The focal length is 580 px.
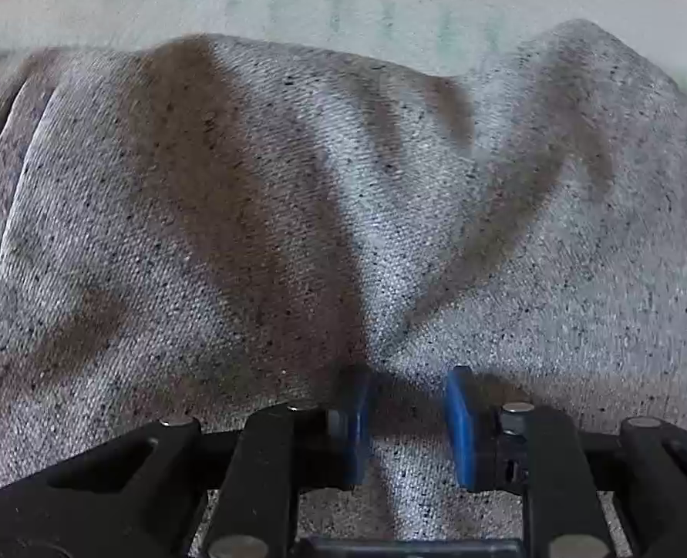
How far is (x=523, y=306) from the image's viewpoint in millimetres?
159

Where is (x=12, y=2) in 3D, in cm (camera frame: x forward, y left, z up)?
(19.2, 14.2, 11.1)

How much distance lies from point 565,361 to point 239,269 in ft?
0.313

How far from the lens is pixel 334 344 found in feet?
0.489

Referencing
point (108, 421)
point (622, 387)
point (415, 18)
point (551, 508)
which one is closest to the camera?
point (551, 508)

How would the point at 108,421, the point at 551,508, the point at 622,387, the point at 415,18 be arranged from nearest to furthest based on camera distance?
the point at 551,508 < the point at 108,421 < the point at 622,387 < the point at 415,18

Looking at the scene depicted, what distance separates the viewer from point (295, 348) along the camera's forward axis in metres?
0.146

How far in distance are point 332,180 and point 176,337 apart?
0.060 metres

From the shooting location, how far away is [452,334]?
154 millimetres

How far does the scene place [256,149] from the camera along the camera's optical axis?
16.0 centimetres

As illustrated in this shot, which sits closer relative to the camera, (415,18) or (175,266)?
(175,266)

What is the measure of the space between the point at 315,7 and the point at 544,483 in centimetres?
18.9

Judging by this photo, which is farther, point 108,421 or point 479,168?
point 479,168

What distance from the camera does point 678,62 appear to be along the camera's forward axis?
0.717 ft

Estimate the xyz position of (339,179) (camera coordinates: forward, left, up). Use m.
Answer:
(0.161, 0.001, 0.028)

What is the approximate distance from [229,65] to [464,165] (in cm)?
7.8

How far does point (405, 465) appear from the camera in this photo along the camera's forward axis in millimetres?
151

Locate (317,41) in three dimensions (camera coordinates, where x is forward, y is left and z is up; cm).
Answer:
(20.1, 1.1, 8.7)

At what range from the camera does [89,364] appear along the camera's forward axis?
13.2 cm

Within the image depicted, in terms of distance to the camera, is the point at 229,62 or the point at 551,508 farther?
the point at 229,62

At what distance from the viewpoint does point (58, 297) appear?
0.436ft

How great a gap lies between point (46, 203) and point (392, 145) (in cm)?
9.8

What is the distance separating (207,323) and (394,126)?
7.8 centimetres
